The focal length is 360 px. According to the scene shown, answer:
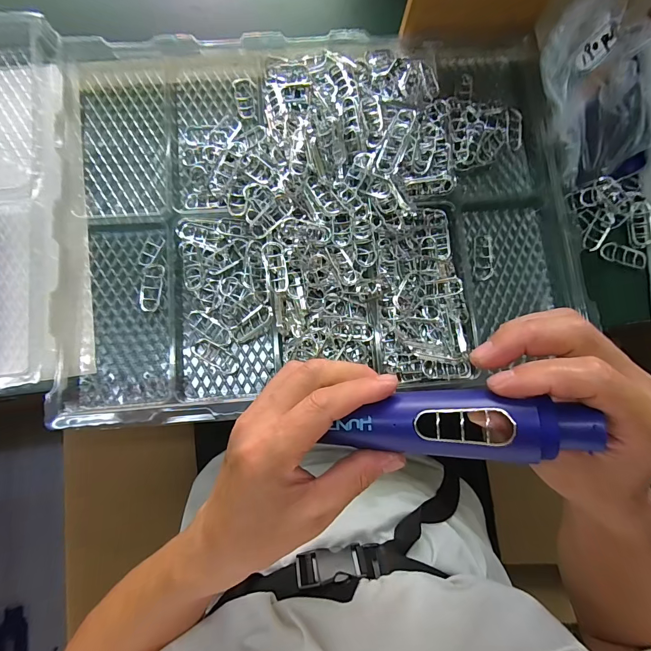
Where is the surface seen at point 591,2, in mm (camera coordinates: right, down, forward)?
(281, -342, 391)

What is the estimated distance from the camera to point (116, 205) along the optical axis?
400mm

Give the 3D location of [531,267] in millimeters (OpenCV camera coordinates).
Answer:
(235, -67, 415)

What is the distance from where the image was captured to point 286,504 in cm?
19.7

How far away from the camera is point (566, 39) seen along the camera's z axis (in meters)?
0.388

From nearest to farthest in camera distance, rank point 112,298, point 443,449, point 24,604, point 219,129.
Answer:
point 443,449
point 112,298
point 219,129
point 24,604

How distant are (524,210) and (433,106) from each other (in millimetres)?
160

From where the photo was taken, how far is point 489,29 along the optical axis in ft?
1.481

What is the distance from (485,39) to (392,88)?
16.5cm

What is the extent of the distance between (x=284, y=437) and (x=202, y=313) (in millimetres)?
231

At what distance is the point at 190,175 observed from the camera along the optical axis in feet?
1.338

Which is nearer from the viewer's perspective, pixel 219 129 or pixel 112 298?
pixel 112 298

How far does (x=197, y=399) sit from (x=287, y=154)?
0.898 ft

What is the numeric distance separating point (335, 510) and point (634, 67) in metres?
0.573

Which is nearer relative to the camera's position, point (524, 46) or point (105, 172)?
point (105, 172)

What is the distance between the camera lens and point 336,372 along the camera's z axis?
218 mm

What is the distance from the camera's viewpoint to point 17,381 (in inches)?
13.10

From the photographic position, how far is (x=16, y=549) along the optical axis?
613mm

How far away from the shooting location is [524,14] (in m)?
0.426

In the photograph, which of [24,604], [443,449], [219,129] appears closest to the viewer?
[443,449]

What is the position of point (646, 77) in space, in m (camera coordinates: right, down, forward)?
(0.371, -0.287, 0.428)

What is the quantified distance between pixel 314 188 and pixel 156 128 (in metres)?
0.212
